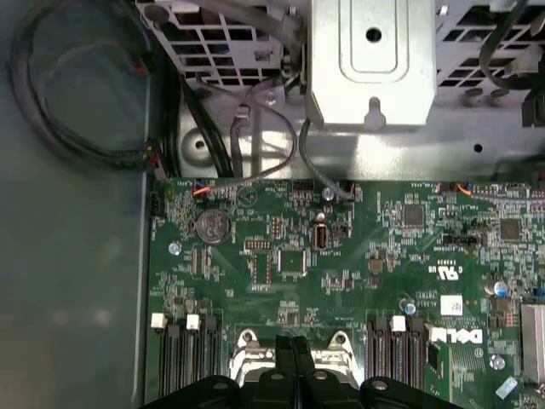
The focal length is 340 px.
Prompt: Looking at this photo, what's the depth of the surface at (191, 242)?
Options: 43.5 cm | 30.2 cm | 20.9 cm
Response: 20.9 cm

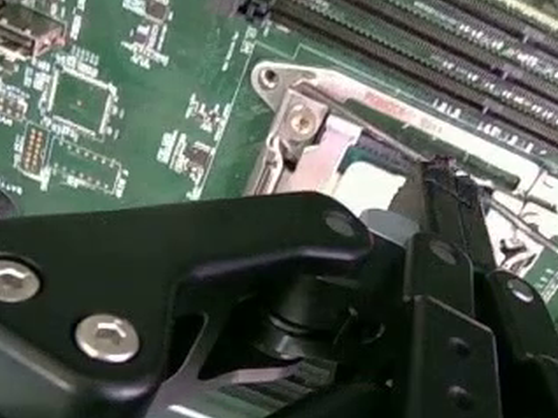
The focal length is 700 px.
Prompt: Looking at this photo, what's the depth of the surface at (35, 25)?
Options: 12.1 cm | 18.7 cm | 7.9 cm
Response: 18.7 cm

